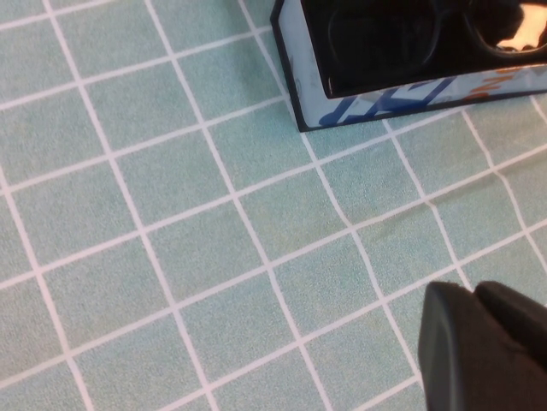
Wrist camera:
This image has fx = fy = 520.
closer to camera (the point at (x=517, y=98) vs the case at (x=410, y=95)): The case at (x=410, y=95)
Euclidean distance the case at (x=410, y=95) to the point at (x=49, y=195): 18 cm
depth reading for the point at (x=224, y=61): 27 cm
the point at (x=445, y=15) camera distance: 27 cm
